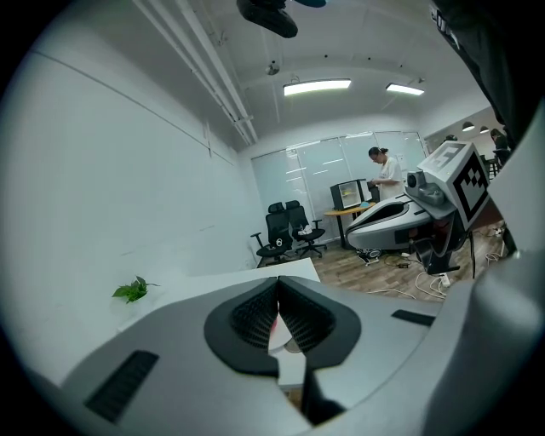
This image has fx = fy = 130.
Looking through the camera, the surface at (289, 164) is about 2.72 meters away.
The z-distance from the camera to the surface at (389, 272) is 1.18 meters.
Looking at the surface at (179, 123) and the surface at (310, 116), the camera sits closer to the surface at (179, 123).
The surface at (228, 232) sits 1.65 meters from the camera.
